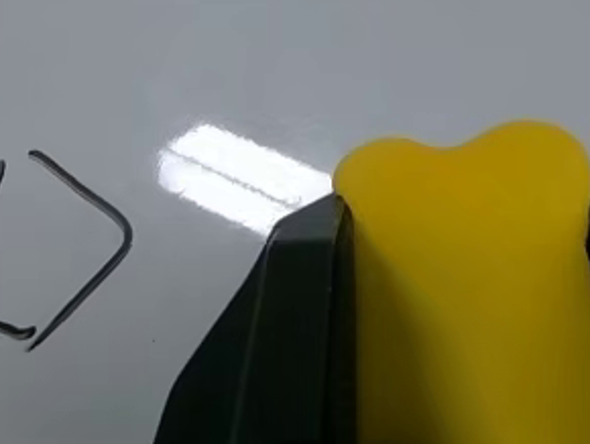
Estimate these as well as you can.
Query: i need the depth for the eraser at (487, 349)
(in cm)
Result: 8.8
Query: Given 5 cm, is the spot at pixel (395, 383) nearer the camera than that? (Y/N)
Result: N.
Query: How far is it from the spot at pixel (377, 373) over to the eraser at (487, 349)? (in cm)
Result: 1.2
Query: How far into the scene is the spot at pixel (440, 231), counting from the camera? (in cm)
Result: 9.2
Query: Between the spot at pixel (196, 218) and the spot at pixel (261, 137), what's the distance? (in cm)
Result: 1.9
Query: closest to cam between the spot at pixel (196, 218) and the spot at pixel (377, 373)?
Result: spot at pixel (377, 373)
